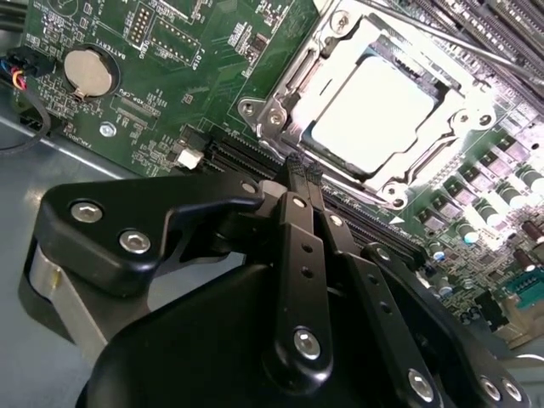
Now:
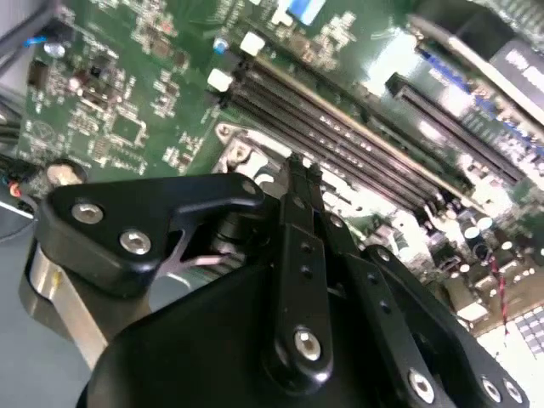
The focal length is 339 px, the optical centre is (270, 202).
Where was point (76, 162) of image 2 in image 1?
[105, 50]
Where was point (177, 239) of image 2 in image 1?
on the gripper
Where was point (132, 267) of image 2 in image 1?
on the gripper
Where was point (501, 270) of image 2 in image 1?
out of view
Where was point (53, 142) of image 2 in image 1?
[76, 16]
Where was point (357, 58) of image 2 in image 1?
out of view
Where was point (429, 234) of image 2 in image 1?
out of view
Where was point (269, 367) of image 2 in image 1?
on the gripper
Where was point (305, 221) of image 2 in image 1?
on the gripper
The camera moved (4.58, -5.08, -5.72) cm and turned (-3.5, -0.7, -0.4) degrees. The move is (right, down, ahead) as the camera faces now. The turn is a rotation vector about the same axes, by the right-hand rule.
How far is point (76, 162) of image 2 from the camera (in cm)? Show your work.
In image 1: (105, 50)
Lens distortion: small
With the camera's turn undone = (105, 50) rotated by (3.5, 0.7, 0.4) degrees = (106, 24)
Disparity in y = 24 - 162 = -138 px
Pixels from centre = 24 - 202 = -178 px
Depth = (focal length · move down - pixels from centre · move ahead) / disparity = (339 · (-5.08) - (-178) · (-5.72)) / (-138) = (-1722.12 - 1018.16) / (-138) = -2740.28 / (-138) = 19.9 cm
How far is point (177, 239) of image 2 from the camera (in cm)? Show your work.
In image 1: it moves with the camera, so can't triangulate
Estimated depth ≈ 9.6 cm
